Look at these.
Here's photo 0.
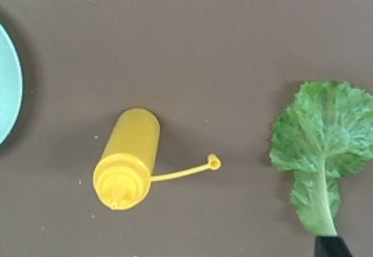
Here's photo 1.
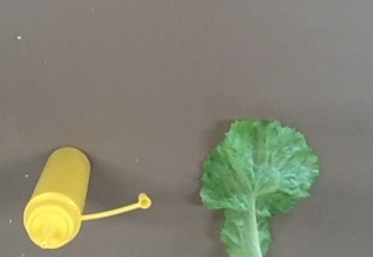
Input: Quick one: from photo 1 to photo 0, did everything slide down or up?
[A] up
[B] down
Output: [A]
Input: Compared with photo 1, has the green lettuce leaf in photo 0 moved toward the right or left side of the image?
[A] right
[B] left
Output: [A]
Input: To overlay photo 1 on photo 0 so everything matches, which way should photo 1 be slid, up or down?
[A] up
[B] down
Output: [A]
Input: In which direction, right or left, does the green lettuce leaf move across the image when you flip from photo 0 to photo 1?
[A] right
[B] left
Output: [B]
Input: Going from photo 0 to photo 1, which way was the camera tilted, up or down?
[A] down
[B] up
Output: [B]
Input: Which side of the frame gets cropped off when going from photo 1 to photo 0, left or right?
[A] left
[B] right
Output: [B]
